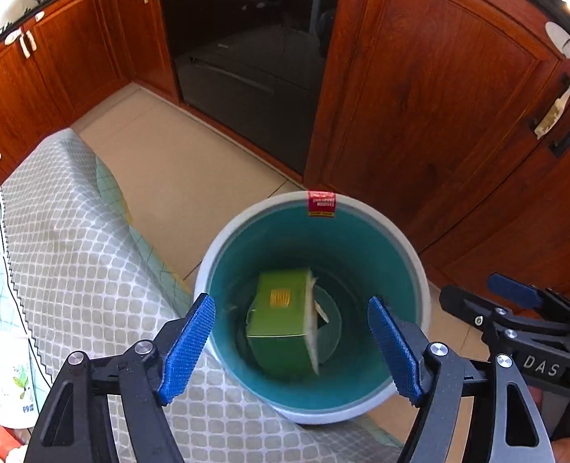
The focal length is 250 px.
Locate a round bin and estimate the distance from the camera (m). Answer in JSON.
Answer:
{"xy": [404, 247], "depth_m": 0.249}

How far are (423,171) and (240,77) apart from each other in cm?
48.5

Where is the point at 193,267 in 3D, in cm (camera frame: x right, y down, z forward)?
(-26.0, 10.3, 68.0)

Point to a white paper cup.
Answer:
(13, 378)

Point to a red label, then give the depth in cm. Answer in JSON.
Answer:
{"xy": [321, 204], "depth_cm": 27.4}

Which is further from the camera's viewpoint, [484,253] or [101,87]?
[101,87]

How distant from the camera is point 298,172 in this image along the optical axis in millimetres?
700

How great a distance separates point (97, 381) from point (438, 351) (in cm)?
11.3

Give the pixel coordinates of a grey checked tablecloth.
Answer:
(70, 263)

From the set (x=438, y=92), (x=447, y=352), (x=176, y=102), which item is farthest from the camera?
(x=176, y=102)

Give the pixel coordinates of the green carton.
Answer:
(282, 325)

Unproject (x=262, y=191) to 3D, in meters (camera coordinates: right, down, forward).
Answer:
(-0.072, -0.127, 0.796)

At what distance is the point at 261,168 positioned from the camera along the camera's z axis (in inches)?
32.74

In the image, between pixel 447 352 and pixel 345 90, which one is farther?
pixel 345 90

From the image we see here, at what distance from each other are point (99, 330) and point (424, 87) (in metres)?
0.479

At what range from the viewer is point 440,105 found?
29.4 centimetres

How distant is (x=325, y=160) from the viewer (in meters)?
0.572

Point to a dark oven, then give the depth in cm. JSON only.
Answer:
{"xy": [251, 62], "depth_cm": 48.5}

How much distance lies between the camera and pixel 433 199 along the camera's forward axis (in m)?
0.431

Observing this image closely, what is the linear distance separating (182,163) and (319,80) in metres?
0.598

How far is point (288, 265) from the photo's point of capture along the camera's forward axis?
1.224 feet

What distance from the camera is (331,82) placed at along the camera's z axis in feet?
1.301

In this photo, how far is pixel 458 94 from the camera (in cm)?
26.0
